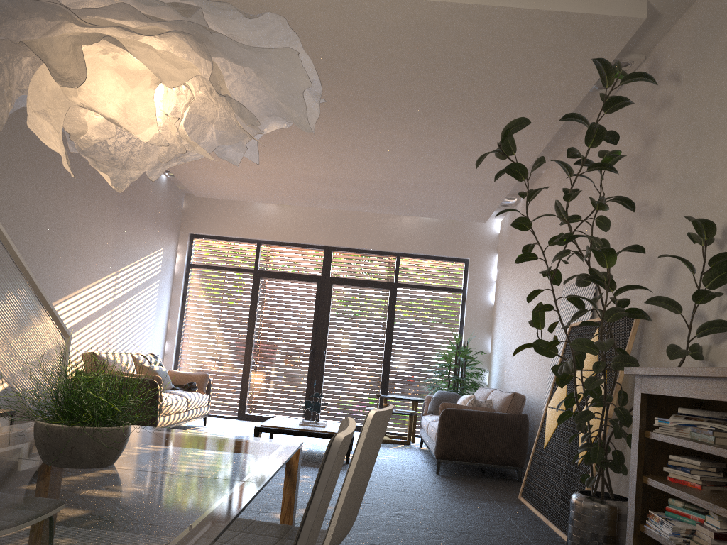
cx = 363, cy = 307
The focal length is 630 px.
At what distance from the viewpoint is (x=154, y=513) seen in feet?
4.03

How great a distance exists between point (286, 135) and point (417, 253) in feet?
12.8

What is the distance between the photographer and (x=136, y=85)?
62.4 inches

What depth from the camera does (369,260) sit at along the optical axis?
10.3 m

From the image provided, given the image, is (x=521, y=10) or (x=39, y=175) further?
(x=39, y=175)

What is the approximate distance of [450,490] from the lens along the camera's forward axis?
18.7ft

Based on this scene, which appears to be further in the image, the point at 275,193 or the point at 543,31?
the point at 275,193

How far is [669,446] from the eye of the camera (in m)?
3.32

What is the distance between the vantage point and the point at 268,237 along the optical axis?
10.1 metres

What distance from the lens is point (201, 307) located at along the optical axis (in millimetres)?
10227

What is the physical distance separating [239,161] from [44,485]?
1175 mm

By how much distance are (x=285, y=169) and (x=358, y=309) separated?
9.70ft

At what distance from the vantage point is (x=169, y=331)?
395 inches

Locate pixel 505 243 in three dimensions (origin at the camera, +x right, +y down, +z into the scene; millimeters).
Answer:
(2151, -968, 9500)

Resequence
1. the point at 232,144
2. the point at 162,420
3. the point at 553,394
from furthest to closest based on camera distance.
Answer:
the point at 162,420
the point at 553,394
the point at 232,144

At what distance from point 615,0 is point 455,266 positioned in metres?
6.34

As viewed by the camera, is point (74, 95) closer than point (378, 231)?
Yes

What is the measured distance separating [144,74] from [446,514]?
3948 millimetres

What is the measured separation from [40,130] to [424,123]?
4.84m

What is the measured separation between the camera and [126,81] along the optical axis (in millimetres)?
1576

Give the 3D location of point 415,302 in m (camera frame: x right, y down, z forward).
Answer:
(0.85, -0.07, 10.18)

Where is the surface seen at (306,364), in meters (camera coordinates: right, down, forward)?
(-0.92, 0.92, 10.12)

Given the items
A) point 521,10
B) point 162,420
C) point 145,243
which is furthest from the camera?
point 145,243
